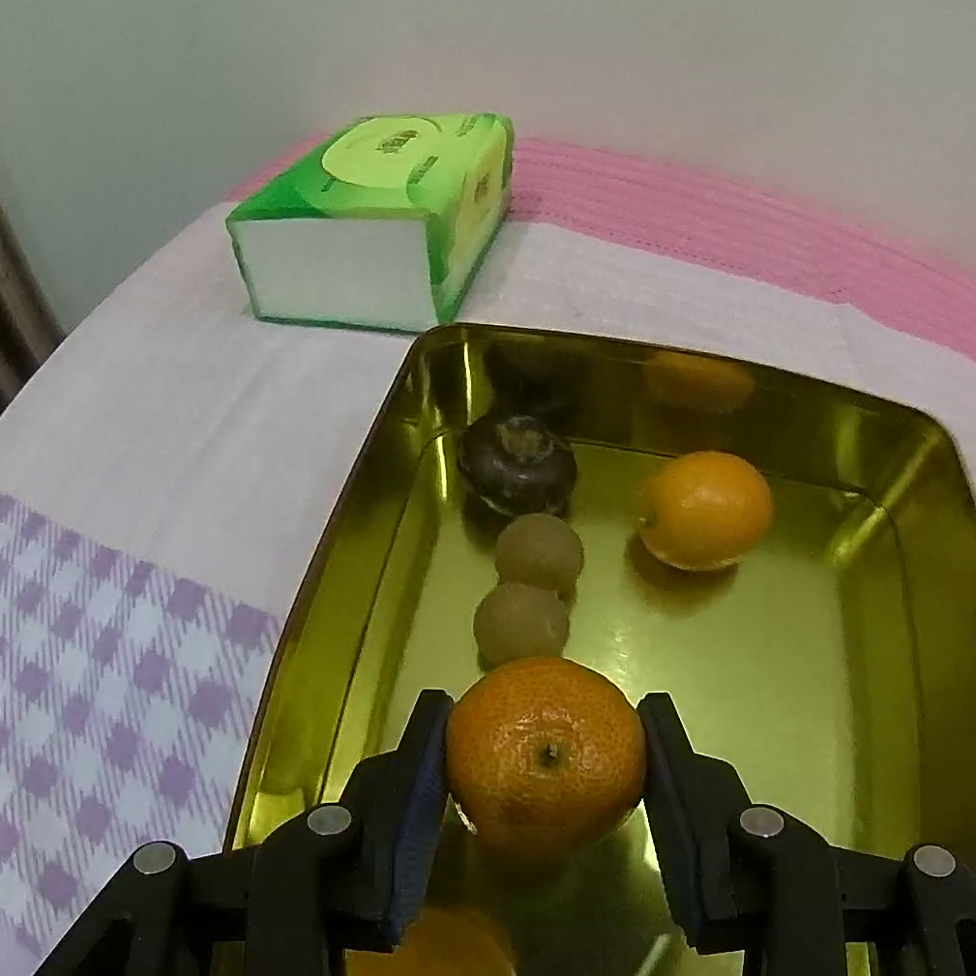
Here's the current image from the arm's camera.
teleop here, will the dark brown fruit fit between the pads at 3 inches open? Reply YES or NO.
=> YES
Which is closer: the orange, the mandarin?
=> The mandarin
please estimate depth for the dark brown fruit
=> About 6.8 inches
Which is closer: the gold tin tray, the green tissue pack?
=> The gold tin tray
